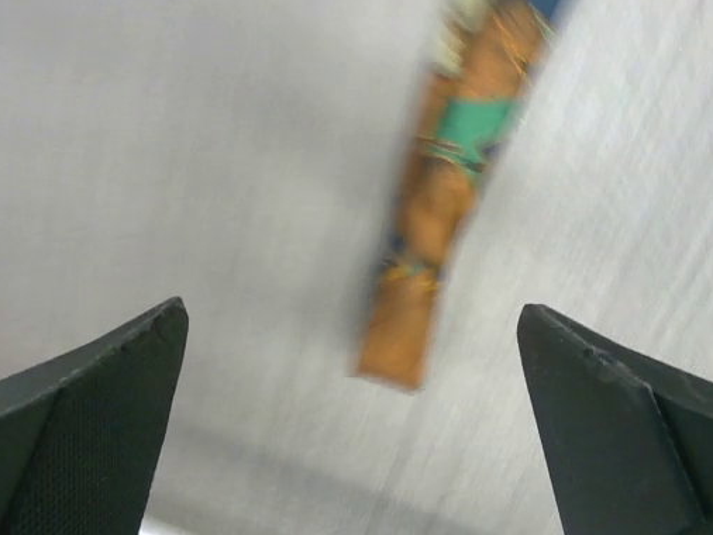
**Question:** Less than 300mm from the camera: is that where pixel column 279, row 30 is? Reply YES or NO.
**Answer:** YES.

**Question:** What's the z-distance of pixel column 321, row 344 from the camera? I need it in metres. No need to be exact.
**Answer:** 0.27m.

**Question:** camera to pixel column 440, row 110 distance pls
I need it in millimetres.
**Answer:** 227mm.

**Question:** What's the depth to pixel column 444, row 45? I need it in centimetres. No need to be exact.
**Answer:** 22cm.

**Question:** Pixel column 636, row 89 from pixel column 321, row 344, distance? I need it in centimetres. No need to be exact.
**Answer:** 18cm.

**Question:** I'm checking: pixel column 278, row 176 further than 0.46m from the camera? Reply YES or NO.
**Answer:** NO.

